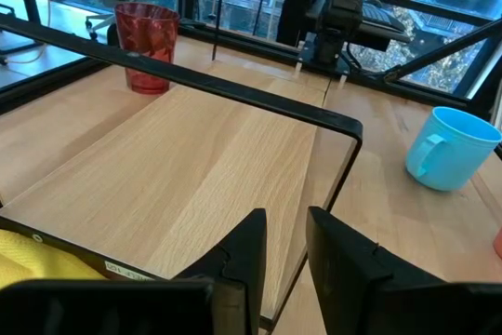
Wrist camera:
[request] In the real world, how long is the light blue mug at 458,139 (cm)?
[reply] Around 11.5 cm, longest side.
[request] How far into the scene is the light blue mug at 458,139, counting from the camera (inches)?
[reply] The camera is 14.2 in from the light blue mug at 458,139.
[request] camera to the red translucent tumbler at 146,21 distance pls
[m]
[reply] It's about 0.414 m away.
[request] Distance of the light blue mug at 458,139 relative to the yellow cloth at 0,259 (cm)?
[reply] About 46.0 cm.
